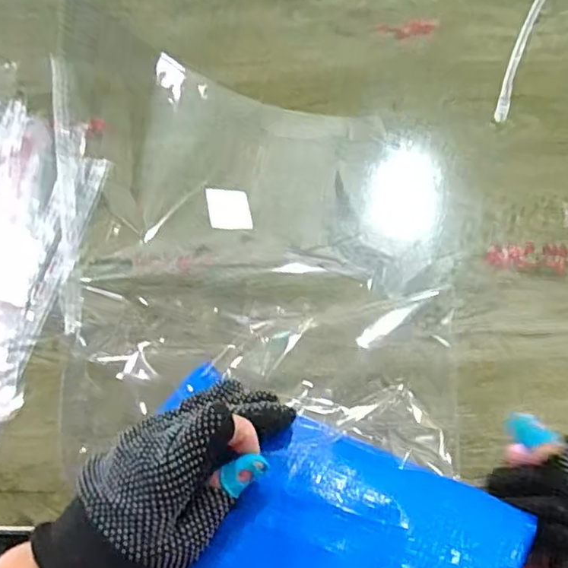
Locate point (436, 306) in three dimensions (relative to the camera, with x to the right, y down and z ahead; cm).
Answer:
(12.0, 1.9, 46.1)

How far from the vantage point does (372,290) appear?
0.473 metres

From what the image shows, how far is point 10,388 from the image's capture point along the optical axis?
0.479 m

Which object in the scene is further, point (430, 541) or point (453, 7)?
point (453, 7)

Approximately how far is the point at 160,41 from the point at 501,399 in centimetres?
49.2

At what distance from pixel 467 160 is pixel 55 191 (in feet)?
1.213

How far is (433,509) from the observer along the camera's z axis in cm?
33.0

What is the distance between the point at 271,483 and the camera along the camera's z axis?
34.5 centimetres

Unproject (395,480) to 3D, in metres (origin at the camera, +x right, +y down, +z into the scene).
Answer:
(0.068, 0.120, 0.348)

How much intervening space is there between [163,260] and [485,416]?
291mm

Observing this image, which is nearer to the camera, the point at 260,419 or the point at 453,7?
the point at 260,419

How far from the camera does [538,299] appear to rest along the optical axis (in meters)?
0.454

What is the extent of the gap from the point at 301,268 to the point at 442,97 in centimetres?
22.5

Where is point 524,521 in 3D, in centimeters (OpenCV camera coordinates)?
(13.8, 13.6, 32.1)

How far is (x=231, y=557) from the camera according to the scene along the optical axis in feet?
1.057

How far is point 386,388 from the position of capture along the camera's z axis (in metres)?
0.425

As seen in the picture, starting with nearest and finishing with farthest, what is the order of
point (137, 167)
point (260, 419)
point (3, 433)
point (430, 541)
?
point (430, 541), point (260, 419), point (3, 433), point (137, 167)

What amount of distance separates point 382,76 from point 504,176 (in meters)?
0.165

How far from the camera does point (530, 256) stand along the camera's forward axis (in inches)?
18.77

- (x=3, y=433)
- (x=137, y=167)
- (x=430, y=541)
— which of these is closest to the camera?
(x=430, y=541)

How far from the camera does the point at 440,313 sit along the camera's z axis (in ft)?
1.502

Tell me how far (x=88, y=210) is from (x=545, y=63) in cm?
45.0
